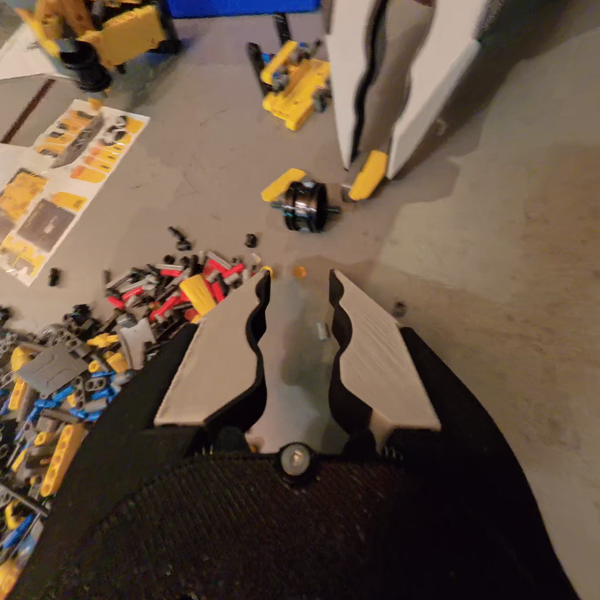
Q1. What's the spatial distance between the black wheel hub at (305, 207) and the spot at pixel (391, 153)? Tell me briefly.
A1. About 5.9 centimetres, straight-line.

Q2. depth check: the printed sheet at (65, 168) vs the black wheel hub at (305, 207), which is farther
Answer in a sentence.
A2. The printed sheet lies farther out.

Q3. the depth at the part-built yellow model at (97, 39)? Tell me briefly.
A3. Close to 21.1 centimetres.

